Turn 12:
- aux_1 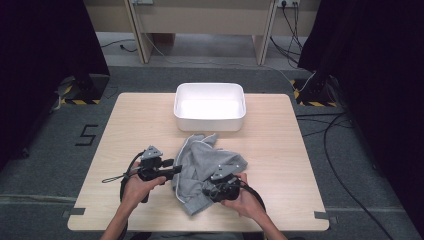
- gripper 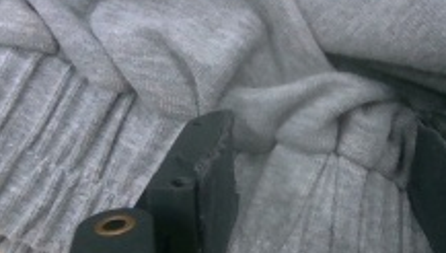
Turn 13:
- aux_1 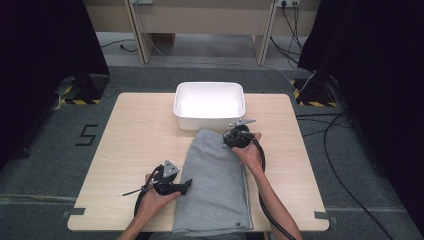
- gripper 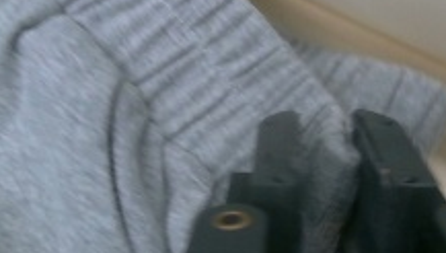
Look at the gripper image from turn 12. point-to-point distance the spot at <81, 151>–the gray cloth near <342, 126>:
7.0 cm
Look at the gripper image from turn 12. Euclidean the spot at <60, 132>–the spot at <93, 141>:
0.9 cm
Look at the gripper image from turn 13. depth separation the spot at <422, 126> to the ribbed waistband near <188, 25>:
2.2 cm
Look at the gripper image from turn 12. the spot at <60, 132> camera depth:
12.6 cm
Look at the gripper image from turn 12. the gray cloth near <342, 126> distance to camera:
11.7 cm
